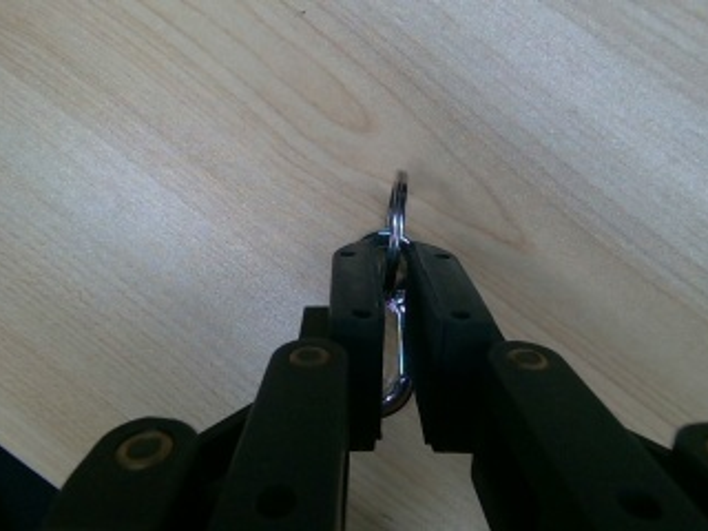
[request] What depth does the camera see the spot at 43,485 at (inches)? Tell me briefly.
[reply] I'd say 6 inches.
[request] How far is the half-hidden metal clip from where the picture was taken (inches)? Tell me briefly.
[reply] 5 inches or so.
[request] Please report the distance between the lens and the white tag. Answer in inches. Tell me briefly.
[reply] There isn't a white tag in this view.
